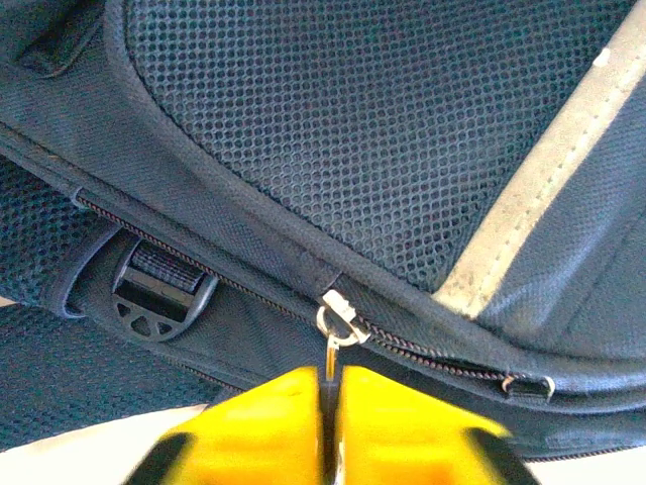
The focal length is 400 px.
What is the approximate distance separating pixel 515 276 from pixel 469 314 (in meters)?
0.02

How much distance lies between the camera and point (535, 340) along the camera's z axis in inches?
4.62

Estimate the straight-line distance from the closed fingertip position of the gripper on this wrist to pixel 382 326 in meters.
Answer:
0.03

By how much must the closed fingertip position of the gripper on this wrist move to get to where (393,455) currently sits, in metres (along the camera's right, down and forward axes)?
(0.009, -0.004, -0.036)

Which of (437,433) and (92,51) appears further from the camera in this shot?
(92,51)

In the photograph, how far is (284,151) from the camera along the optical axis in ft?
0.40

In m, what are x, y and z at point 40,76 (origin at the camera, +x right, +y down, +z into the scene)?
(-0.094, -0.055, 0.130)

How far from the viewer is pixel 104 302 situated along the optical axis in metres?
0.15

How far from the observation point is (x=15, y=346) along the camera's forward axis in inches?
6.95

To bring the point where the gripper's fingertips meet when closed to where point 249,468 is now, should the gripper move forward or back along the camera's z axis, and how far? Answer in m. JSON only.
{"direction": "back", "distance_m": 0.035}

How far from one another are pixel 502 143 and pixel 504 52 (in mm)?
31

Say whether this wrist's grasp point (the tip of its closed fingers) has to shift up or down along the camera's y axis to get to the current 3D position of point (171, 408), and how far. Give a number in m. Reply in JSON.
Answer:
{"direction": "down", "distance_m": 0.040}

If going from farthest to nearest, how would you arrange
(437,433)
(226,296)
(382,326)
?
(226,296) > (382,326) > (437,433)

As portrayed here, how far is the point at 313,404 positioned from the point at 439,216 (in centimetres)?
6.9

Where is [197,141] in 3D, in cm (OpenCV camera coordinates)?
(-3.8, -3.0, 11.9)

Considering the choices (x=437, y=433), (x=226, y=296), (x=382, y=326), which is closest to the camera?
(x=437, y=433)

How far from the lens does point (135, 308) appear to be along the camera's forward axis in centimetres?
15.2

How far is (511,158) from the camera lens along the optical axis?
122mm

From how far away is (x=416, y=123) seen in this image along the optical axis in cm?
12.3

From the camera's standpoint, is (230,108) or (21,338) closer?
(230,108)

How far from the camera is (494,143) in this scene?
0.12 meters

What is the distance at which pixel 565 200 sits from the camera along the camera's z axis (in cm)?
12.1

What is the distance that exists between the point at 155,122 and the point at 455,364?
0.377ft

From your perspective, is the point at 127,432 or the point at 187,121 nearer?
the point at 187,121

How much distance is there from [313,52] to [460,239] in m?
0.07

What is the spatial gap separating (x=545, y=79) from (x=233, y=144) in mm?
101

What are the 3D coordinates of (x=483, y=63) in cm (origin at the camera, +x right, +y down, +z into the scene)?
(5.2, -5.8, 12.8)
